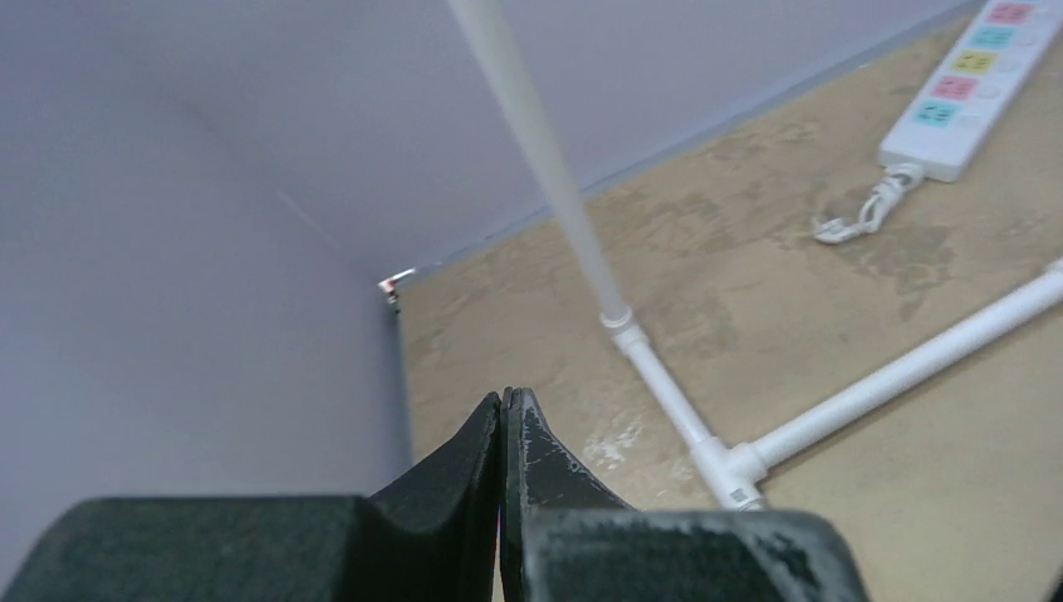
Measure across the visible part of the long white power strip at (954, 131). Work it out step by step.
True span ≈ 8.6 cm
Opposite edges: (914, 100), (977, 148)
Span in pixels = √((977 − 914)² + (148 − 100)²) = 79 px
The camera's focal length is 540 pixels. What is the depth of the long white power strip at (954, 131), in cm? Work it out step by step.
Distance = focal length × true span / span in pixels = 540 × 8.6 / 79 = 58.8 cm
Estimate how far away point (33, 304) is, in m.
0.335
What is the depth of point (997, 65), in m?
0.573
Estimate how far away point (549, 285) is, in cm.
69.4
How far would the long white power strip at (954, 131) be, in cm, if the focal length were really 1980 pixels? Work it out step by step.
Distance = focal length × true span / span in pixels = 1980 × 8.6 / 79 = 215.5 cm
